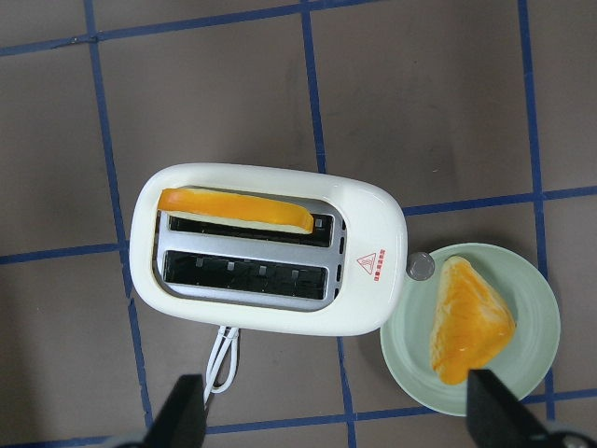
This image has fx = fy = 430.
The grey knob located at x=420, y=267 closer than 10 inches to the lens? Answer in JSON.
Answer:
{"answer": false}
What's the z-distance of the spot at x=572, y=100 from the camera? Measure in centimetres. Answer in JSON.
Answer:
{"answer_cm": 48.0}
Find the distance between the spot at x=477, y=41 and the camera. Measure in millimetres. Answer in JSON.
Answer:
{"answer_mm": 478}
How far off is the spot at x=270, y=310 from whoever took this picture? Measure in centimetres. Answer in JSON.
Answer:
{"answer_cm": 34.0}
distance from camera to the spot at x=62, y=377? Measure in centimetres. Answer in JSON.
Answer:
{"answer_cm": 53.3}
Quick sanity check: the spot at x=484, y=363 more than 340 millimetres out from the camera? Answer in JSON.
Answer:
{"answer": true}
